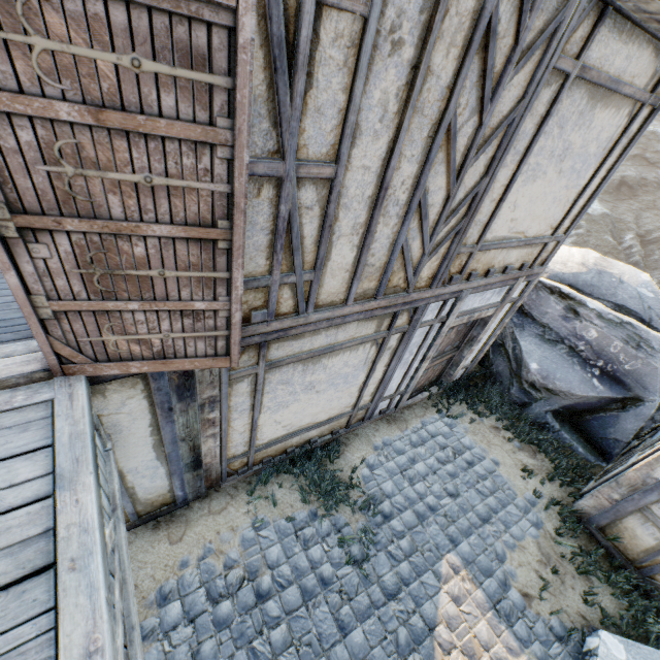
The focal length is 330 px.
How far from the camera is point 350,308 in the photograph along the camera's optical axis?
11.6 feet

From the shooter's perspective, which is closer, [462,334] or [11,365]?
[11,365]

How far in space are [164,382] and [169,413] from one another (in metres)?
0.46

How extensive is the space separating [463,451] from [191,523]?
185 inches

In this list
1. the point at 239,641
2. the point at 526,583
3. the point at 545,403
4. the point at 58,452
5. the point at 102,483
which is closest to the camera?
the point at 58,452

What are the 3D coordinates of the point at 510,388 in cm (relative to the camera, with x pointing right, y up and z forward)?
(396, -127, 722)

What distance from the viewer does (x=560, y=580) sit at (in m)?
4.84

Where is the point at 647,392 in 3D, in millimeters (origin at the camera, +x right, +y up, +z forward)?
(5781, -1137, 6016)

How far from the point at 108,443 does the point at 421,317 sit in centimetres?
372

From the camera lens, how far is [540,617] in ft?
14.6

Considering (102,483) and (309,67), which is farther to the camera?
(102,483)

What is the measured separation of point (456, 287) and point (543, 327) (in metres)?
3.87

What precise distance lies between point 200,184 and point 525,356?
715 cm

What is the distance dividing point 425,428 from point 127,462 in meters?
4.96

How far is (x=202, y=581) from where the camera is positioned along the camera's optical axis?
3988mm

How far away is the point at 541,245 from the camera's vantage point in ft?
16.5

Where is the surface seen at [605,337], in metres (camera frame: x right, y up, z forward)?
(5.26, -0.15, 6.29)

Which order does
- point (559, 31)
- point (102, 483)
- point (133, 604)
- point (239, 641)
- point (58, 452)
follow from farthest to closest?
point (239, 641) → point (559, 31) → point (102, 483) → point (133, 604) → point (58, 452)

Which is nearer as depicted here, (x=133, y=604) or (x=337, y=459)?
(x=133, y=604)

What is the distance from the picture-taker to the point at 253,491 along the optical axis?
468 centimetres

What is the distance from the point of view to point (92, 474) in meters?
1.83

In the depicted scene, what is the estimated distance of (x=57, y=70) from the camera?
1257 millimetres

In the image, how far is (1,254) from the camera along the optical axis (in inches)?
64.3
